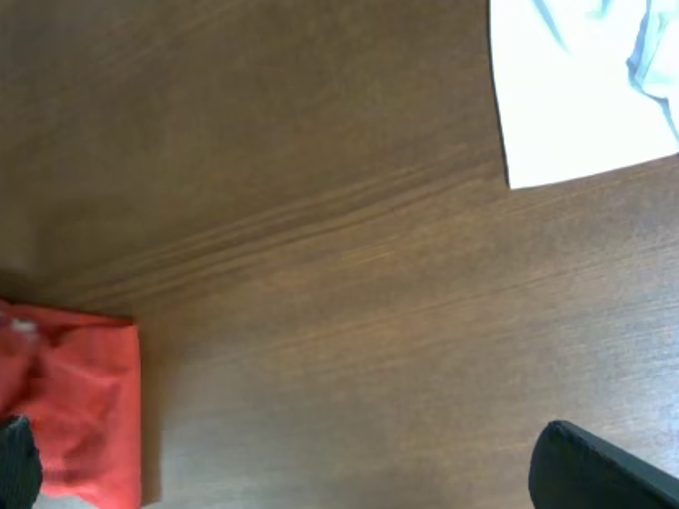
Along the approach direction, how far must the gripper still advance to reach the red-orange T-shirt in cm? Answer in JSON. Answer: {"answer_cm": 27.4}
